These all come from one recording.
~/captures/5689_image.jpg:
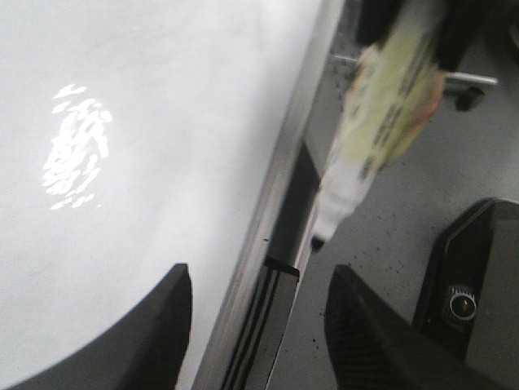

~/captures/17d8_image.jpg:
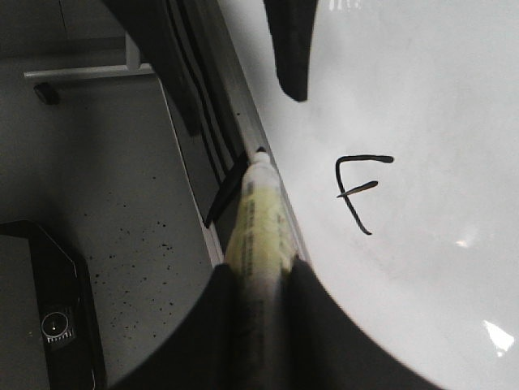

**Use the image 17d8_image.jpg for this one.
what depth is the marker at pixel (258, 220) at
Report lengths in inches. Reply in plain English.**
Roughly 5.1 in from the viewpoint.

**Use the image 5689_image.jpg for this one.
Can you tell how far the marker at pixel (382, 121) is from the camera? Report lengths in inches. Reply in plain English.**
Roughly 4.6 in from the viewpoint.

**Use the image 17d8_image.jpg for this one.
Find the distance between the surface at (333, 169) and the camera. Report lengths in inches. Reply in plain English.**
The camera is 11.1 in from the surface at (333, 169).

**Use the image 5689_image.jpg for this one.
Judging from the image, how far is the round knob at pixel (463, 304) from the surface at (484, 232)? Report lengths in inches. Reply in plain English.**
Somewhere around 6.9 in.

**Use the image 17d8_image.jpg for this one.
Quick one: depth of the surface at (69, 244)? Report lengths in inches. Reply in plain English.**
Depth: 40.2 in.

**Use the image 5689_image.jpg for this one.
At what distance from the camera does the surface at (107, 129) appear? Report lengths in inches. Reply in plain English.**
The depth is 9.0 in.

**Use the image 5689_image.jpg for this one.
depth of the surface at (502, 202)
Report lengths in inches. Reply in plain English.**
I'd say 35.9 in.

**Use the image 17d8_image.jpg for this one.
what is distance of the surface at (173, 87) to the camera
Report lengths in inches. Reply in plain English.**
That's 5.7 in.

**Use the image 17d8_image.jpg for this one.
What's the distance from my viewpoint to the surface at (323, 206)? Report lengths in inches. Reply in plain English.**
Estimated at 11.2 in.

